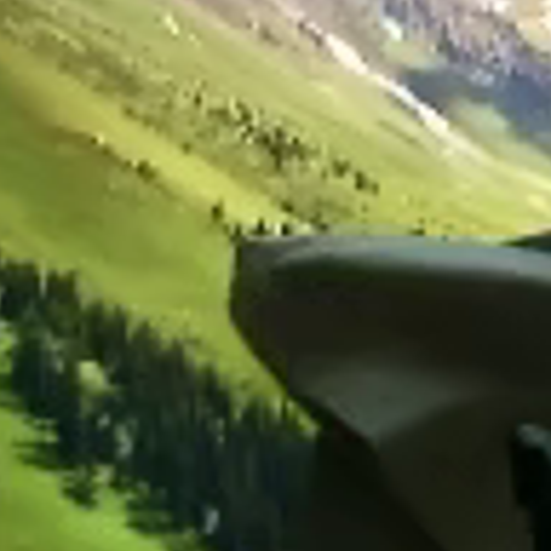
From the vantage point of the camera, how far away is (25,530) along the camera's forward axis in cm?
49.9

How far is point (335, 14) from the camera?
22.39 inches

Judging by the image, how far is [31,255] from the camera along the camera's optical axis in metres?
0.535

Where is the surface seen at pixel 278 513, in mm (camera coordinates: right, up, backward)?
(1, -88, -511)

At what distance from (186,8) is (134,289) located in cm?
12.3

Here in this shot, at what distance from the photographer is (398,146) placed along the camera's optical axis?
0.552 m

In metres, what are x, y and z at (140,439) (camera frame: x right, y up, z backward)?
(-0.050, -0.061, -0.515)

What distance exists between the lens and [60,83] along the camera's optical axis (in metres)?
0.559

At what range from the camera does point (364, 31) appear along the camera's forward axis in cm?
56.7

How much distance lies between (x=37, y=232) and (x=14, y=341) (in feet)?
0.149

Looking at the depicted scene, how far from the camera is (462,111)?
55.7 cm

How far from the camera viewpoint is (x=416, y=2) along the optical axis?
56.9 centimetres

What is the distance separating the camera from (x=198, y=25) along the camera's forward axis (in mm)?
568

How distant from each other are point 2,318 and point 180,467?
89 millimetres

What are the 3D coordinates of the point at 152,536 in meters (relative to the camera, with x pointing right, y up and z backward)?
(-0.045, -0.095, -0.504)

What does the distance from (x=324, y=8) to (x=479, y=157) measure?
0.090 m

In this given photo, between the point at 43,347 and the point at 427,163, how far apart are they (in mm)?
167

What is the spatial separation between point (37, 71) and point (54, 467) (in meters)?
0.164
